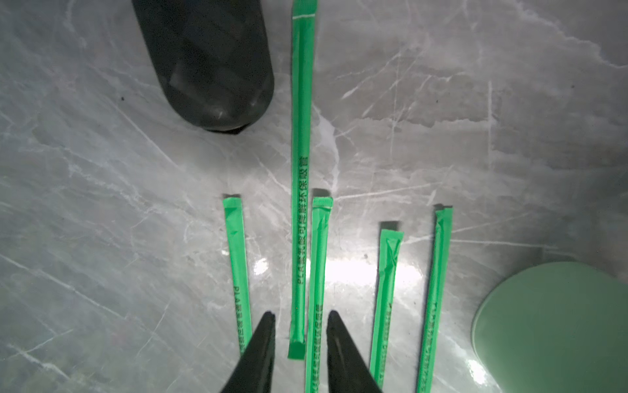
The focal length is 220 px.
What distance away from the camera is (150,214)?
0.543ft

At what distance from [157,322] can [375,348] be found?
0.611ft

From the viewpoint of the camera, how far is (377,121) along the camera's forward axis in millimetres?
138

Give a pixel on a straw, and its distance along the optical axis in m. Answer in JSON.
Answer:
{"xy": [300, 170], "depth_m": 0.149}

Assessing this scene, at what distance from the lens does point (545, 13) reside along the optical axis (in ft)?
0.387

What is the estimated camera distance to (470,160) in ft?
0.456

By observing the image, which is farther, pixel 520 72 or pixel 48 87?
pixel 48 87

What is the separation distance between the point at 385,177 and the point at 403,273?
2.74 inches

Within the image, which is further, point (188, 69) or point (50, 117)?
point (50, 117)

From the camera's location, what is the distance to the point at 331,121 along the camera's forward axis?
140 millimetres

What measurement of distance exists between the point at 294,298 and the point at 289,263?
0.095 feet

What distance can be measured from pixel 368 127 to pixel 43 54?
0.216 metres

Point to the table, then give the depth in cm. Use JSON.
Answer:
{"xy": [476, 153], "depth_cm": 13.8}

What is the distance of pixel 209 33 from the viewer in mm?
102

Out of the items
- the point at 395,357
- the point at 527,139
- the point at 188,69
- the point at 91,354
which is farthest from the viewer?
the point at 91,354

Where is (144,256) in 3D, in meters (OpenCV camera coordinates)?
(-0.127, 0.044, 0.175)

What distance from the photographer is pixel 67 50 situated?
0.141 m

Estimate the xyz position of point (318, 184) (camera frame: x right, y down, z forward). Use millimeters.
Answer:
(10, -9, 151)

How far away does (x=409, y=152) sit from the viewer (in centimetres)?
14.1
